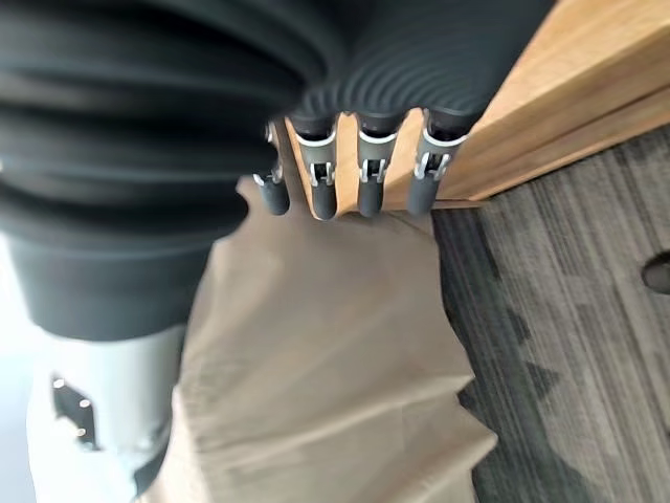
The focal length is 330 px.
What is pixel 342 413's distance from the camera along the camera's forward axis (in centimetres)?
35.6

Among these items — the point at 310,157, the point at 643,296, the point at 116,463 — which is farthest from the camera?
the point at 643,296

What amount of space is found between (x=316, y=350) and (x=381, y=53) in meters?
0.322

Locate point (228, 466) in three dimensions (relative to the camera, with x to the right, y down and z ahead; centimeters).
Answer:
(-7.8, 17.4, 28.9)

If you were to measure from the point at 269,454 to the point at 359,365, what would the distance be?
135 millimetres

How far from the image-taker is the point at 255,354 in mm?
321

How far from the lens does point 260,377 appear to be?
318 millimetres

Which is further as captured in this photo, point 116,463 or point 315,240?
point 315,240

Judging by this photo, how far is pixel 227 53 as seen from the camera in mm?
48

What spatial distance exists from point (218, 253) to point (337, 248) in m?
0.146

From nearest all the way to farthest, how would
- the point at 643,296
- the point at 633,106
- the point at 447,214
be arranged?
1. the point at 633,106
2. the point at 643,296
3. the point at 447,214

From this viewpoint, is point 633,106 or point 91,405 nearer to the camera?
point 91,405

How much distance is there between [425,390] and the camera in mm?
435

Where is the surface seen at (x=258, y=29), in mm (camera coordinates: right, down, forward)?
(-9, -35, 49)

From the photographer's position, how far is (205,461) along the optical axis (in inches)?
11.10

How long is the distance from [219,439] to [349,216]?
28.8 cm

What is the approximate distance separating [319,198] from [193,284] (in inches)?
4.32

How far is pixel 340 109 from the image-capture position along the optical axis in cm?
8.2

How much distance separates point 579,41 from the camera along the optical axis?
0.181 metres

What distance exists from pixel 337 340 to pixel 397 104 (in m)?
0.319

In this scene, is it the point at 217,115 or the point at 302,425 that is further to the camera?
the point at 302,425

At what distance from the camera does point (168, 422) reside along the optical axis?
81 mm

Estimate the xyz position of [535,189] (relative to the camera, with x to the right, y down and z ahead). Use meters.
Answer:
(0.362, -0.130, 0.555)
